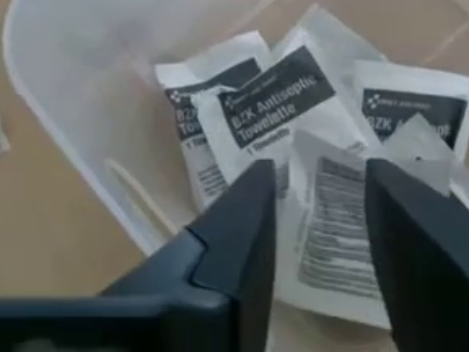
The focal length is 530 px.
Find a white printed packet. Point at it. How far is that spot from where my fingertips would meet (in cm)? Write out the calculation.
Where the fingertips would meet: pixel (333, 188), depth ≈ 10.9 cm
White printed packet: pixel (326, 282), depth ≈ 16.8 cm
Forward = object depth − fingertip depth = 16.8 − 10.9 = 5.9 cm
Right of the fingertips ≈ 0.3 cm
Down from the fingertips ≈ 4.0 cm
Total distance = √(forward² + right² + down²) = √(5.9² + 0.3² + 4.0²) = 7.1 cm
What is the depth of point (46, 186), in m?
0.187
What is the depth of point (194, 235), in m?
0.073
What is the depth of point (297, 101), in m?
0.180
